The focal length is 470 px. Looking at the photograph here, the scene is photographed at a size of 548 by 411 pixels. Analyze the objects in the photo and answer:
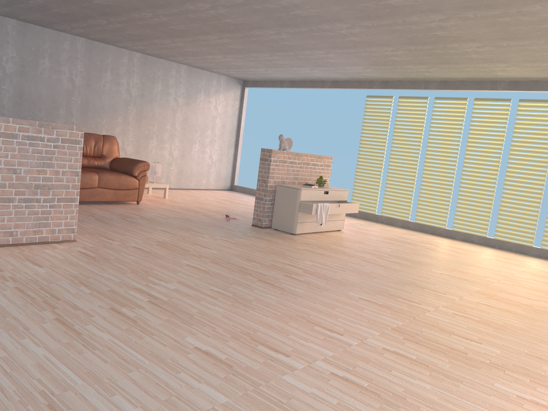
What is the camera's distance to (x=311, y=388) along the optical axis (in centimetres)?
220

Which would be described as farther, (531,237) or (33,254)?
(531,237)

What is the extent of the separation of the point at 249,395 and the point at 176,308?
108 centimetres

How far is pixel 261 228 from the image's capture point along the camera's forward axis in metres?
6.32

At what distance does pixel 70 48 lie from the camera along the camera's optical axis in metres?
7.63

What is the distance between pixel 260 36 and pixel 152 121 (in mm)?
3633

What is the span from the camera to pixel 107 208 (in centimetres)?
641

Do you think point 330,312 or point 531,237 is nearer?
point 330,312

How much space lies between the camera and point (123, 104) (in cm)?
850

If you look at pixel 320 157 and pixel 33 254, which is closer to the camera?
pixel 33 254

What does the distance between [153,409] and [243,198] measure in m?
7.71

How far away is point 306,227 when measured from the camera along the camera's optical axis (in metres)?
6.29

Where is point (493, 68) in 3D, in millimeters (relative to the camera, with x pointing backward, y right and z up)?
(-6265, 2900, 1812)

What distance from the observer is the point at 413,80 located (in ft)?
25.8

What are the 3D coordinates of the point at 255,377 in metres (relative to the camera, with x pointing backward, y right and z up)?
(-2.24, -0.09, -0.81)

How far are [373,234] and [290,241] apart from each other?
180 cm

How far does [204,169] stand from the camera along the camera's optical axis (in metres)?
10.2

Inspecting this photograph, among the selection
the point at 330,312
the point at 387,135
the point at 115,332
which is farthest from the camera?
the point at 387,135

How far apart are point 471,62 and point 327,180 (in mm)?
2415

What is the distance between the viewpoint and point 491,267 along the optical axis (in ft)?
18.4

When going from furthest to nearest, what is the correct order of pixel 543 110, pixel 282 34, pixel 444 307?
1. pixel 543 110
2. pixel 282 34
3. pixel 444 307

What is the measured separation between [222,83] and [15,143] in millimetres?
6703

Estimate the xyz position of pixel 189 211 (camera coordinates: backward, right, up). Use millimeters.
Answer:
(-7052, -1260, -83)
